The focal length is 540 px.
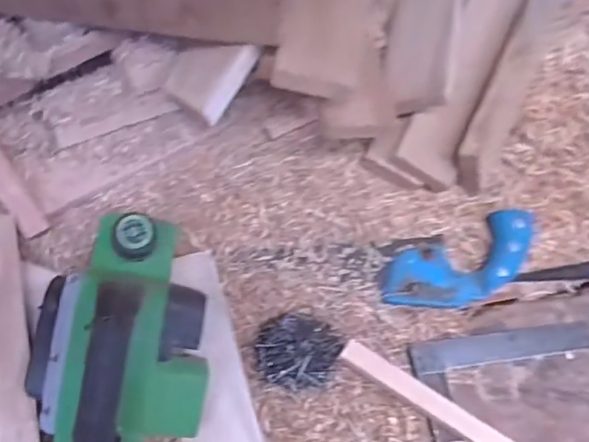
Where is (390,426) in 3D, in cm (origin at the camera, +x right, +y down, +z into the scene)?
(9.0, 20.1, 53.8)

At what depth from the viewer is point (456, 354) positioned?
586 millimetres

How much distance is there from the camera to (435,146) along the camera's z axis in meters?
0.638

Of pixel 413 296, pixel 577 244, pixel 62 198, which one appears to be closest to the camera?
pixel 62 198

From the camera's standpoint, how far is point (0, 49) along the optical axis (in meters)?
0.526

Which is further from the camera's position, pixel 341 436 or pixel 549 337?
pixel 549 337

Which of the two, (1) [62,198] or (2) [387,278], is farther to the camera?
(2) [387,278]

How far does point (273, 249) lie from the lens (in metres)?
0.596

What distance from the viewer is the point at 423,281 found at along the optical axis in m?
0.605

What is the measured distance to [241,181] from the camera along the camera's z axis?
606 millimetres

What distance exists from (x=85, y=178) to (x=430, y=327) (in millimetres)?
393

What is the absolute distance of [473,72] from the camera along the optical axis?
0.659 meters

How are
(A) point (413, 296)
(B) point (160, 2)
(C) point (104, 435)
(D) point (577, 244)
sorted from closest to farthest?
1. (C) point (104, 435)
2. (B) point (160, 2)
3. (A) point (413, 296)
4. (D) point (577, 244)

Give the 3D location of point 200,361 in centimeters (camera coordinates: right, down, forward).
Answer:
(-8.2, 12.2, 45.3)

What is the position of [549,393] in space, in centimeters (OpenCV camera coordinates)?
(24.4, 17.3, 58.2)

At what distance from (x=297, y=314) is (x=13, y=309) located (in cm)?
28.0

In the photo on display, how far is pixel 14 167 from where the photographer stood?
0.517m

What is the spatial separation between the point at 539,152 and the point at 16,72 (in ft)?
1.916

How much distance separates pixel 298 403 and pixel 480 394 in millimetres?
180

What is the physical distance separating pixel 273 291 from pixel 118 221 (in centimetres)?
18.3

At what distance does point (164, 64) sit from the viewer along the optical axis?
56.0 centimetres

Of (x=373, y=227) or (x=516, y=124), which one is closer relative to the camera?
(x=373, y=227)

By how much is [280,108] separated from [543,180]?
0.312 meters
